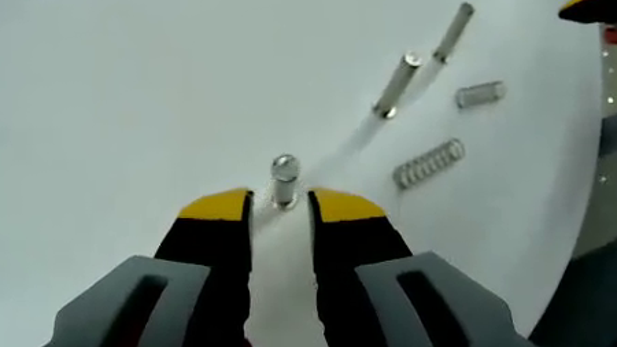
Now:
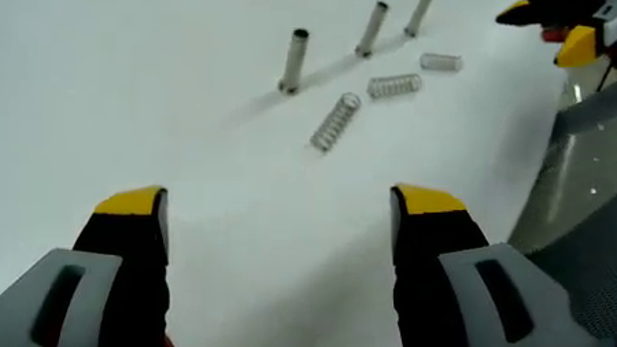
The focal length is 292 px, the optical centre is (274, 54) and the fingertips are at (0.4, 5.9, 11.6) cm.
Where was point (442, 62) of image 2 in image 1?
[480, 95]
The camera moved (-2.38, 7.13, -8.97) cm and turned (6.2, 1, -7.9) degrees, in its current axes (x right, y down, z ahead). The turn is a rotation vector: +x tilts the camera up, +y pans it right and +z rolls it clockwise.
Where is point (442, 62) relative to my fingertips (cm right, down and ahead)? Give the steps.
Match in image 1: (480, 95)
Lens distortion: too large to triangulate
Depth by eye: about 27.7 cm
Right of the camera: about 18.1 cm
Down from the camera: about 0.8 cm
Offset = (right, down, depth) - fingertips = (18.1, 0.8, 27.7) - (0.4, 5.9, 11.6) = (17.7, -5.1, 16.1) cm
If I closed now, would that point be between the fingertips? no
